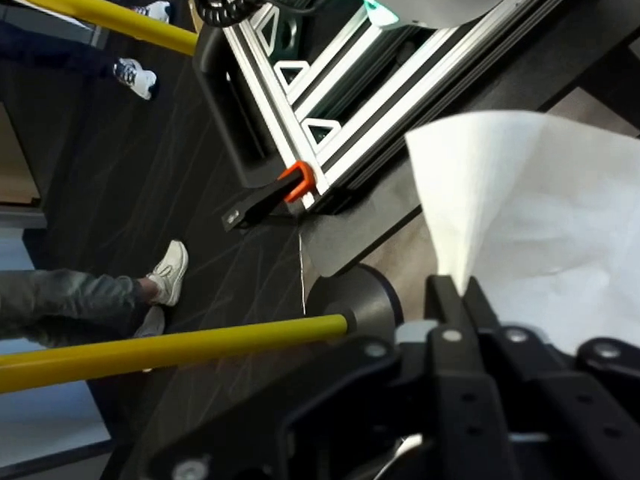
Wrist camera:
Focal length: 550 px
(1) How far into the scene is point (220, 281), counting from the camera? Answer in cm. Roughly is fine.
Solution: 207 centimeters or so.
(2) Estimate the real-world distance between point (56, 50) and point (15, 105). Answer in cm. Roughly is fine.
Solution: I'd say 138 centimeters.
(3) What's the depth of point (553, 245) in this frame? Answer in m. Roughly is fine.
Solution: 0.17 meters, roughly.
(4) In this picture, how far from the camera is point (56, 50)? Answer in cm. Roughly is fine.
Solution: It's roughly 251 centimeters from the lens.
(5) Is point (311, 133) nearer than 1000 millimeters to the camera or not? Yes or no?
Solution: yes
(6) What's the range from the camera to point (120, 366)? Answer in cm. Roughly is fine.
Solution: I'd estimate 107 centimeters.
